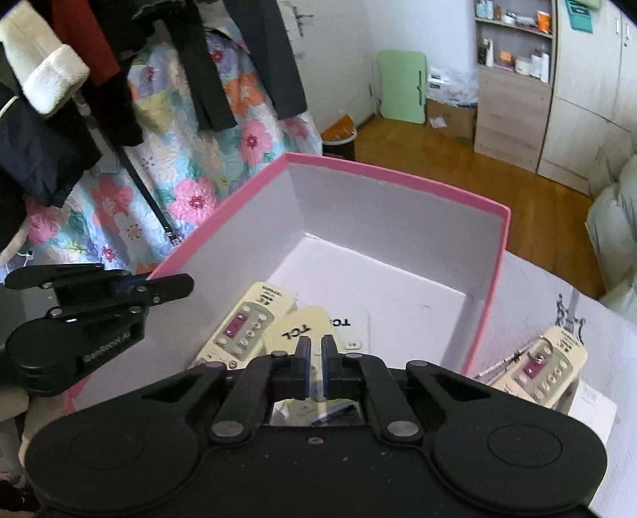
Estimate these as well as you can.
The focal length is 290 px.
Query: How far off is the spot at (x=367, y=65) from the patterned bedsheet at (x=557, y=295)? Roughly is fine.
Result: About 88 in.
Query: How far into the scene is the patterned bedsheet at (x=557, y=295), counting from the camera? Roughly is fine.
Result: About 9 in.
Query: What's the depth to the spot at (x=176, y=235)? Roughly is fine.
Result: About 32 in.
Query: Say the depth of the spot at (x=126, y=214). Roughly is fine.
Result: About 28 in.
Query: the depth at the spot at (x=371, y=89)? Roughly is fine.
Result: About 77 in.
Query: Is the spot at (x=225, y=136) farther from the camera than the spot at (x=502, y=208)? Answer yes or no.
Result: Yes.
